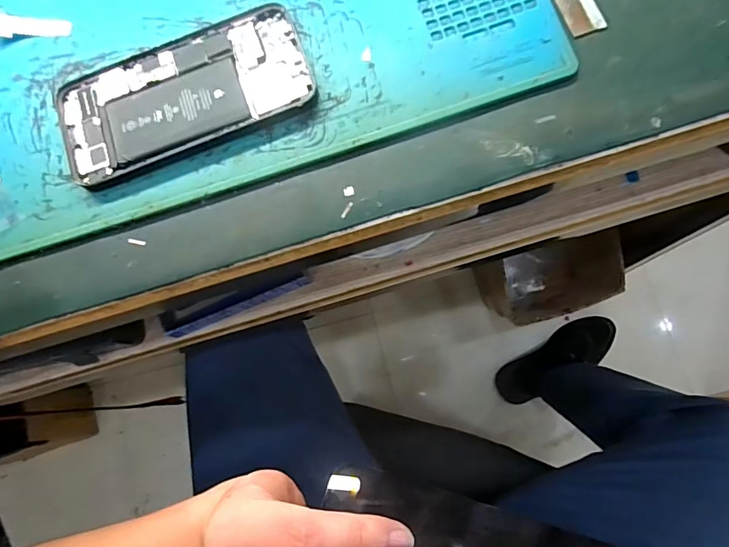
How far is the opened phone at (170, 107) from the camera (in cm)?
25.9
